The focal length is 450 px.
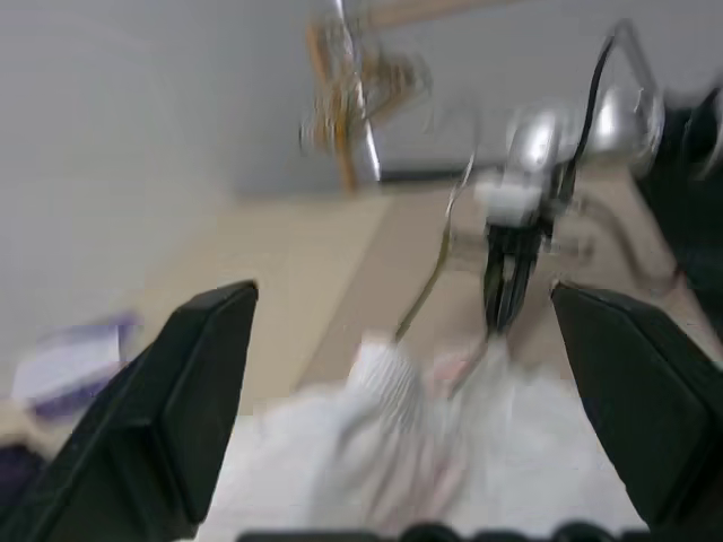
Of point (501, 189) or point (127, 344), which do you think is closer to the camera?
point (501, 189)

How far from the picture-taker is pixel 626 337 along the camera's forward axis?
77 millimetres

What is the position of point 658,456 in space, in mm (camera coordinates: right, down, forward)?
(47, 29, 69)

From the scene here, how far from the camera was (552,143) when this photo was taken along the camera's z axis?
352mm

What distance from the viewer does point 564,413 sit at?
1.112 ft

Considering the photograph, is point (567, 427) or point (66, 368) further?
point (66, 368)

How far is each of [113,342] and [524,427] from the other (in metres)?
0.44

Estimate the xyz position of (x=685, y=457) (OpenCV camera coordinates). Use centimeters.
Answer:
(4.7, 2.7, 6.3)

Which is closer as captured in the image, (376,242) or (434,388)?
(434,388)

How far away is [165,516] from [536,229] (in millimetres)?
353

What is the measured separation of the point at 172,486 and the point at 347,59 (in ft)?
2.84

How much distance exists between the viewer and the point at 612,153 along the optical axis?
0.35m

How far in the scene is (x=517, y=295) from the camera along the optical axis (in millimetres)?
387

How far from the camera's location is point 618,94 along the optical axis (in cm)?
35.7

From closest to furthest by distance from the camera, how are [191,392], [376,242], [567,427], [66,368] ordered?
[191,392] → [567,427] → [66,368] → [376,242]

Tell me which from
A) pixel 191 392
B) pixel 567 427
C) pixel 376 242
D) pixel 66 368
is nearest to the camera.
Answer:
pixel 191 392

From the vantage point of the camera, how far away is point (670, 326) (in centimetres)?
7.4

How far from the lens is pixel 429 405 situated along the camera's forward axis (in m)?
0.37

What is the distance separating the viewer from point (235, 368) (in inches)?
3.49

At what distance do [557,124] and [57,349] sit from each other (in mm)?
573

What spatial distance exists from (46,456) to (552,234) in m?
0.55

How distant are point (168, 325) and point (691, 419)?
3.18 inches

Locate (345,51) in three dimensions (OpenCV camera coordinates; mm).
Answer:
(-31, -410, 821)
